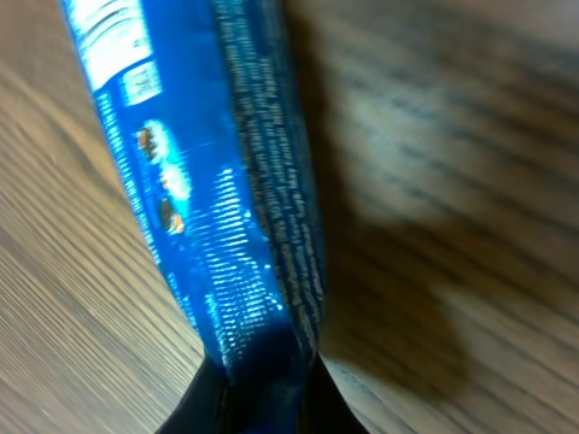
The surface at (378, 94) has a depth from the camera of 97 millimeters.
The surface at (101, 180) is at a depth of 138 millimeters.
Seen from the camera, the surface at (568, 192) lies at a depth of 89 millimeters.
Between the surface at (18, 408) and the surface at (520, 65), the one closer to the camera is the surface at (520, 65).
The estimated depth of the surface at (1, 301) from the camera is 188 millimeters.
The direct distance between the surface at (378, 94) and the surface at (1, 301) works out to 204 millimeters.
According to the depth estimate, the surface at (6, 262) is 176 millimeters from the camera.
